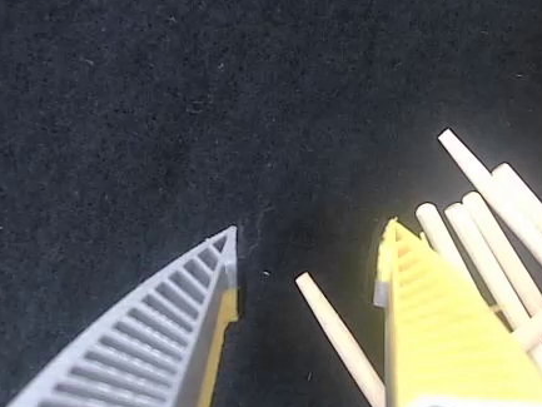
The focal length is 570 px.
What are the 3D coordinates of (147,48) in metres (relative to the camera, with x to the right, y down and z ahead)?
(-0.033, -0.042, 0.153)

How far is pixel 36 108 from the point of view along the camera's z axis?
0.500 feet

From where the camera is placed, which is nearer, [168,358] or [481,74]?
[168,358]

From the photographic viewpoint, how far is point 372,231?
0.500ft

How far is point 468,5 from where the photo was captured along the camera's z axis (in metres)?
0.156

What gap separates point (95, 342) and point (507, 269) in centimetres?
10.4

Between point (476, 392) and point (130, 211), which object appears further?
point (130, 211)

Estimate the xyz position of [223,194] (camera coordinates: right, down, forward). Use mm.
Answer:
(-13, -2, 152)

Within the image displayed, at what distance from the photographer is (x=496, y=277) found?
0.147m

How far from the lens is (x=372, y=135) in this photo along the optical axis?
0.153m

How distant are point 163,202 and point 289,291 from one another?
0.041 m

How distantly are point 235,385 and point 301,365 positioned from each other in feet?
0.057

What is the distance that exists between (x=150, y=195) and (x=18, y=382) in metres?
0.056

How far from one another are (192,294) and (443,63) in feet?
0.312

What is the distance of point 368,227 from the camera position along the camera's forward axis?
15.2cm

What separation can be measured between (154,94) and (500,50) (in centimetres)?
9.7

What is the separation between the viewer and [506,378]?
8.6 cm

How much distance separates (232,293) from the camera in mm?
124

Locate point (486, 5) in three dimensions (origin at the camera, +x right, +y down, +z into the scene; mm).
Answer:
(61, -56, 156)

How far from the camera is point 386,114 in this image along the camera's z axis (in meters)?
0.154

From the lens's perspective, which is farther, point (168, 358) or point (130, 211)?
point (130, 211)
